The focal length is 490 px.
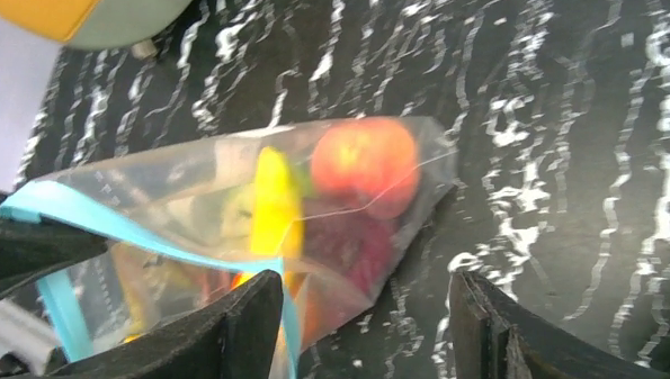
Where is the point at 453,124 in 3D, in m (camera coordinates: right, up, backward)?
(0.101, 0.055, -0.412)

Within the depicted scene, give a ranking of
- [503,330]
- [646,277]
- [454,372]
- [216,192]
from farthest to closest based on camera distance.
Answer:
[454,372], [646,277], [216,192], [503,330]

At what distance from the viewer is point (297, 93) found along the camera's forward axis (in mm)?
490

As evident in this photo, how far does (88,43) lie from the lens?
51.3cm

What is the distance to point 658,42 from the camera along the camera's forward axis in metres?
0.350

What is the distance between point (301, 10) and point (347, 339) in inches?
12.75

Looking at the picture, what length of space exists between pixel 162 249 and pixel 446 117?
288 mm

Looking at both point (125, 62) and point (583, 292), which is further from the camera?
point (125, 62)

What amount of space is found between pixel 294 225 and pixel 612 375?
0.223 meters

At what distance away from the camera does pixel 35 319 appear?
0.597 meters

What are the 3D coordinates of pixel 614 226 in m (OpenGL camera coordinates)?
(0.207, -0.027, -0.339)

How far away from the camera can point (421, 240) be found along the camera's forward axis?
404mm

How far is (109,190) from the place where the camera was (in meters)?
0.202

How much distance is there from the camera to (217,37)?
551mm

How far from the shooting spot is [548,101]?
379 millimetres

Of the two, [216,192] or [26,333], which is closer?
[216,192]

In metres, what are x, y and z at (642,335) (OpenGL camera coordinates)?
(0.218, -0.103, -0.316)

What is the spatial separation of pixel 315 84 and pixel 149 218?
0.303 metres

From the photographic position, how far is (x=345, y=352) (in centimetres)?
41.5

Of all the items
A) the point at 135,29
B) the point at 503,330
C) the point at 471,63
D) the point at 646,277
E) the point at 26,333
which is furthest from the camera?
the point at 26,333

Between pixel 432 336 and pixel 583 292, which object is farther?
pixel 432 336

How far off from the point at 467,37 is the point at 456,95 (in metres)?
0.052

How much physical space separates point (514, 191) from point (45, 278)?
0.311 metres
